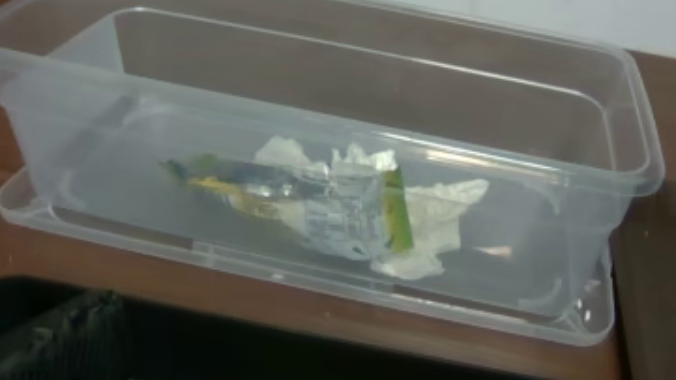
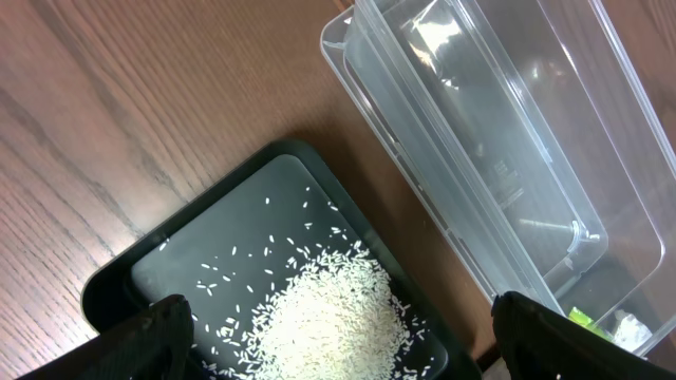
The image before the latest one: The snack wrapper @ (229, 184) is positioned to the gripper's left.
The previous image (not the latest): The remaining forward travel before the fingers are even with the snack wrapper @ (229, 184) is 6.9 in.
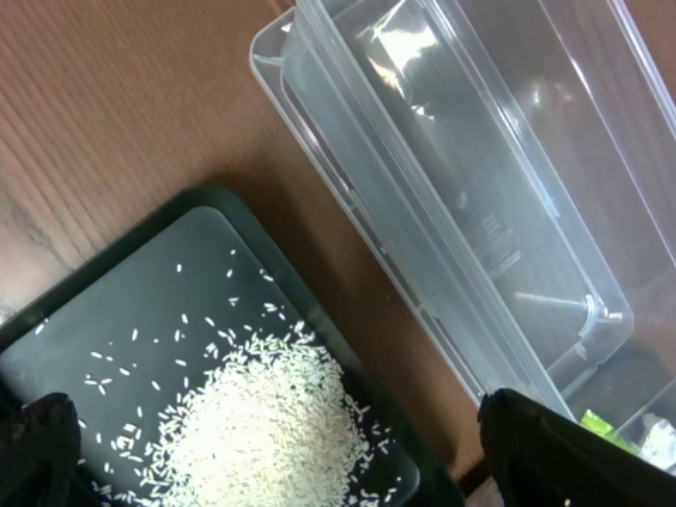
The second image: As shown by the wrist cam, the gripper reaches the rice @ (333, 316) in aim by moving down.
